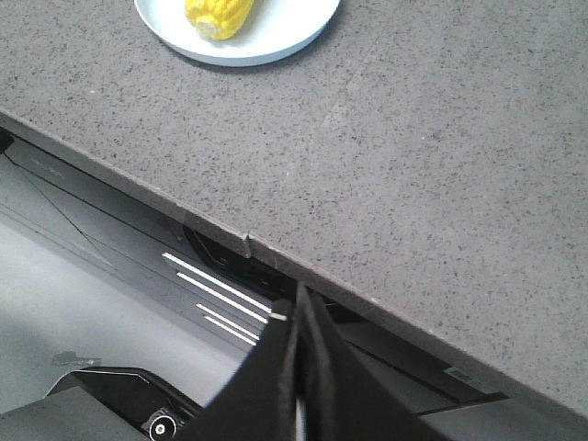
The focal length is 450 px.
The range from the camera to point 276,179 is 334 millimeters.
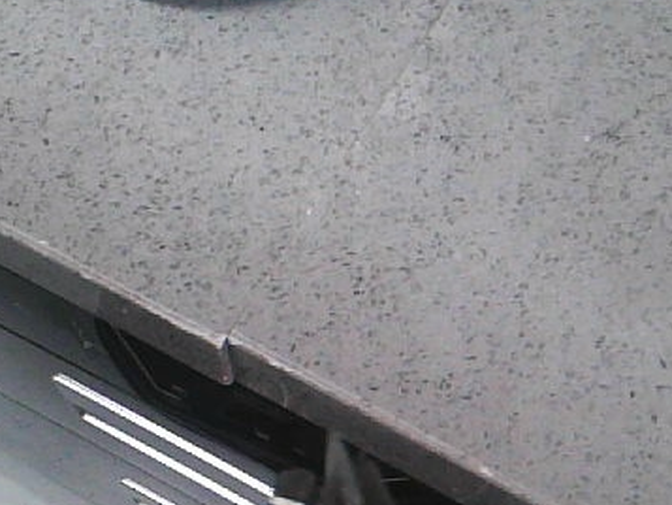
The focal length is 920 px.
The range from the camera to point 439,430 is 298 millimeters.
